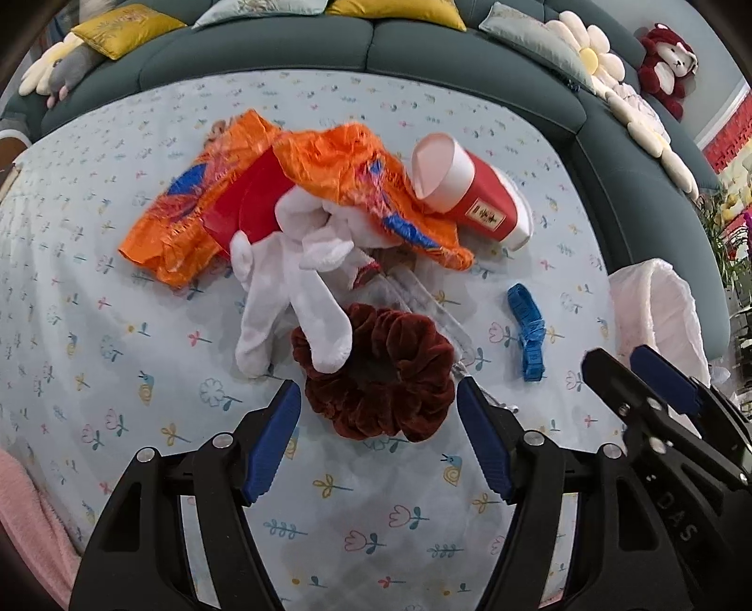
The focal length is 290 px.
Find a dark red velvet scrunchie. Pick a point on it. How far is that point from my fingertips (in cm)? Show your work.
Where the fingertips would meet: at (376, 381), depth ~ 13.1 cm
Dark red velvet scrunchie: at (413, 406), depth ~ 12.1 cm
Ahead = object depth - fingertip depth = 12.1 - 13.1 = -1.0 cm
Right of the fingertips ~ 1.6 cm
Down from the fingertips ~ 0.9 cm
Distance = sqrt(ahead**2 + right**2 + down**2) = sqrt((-1.0)**2 + 1.6**2 + 0.9**2) = 2.1 cm
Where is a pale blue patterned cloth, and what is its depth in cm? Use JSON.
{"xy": [385, 552], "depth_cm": 12.5}
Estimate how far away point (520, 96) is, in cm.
58.3
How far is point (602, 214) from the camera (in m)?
0.584
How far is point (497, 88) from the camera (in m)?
0.574
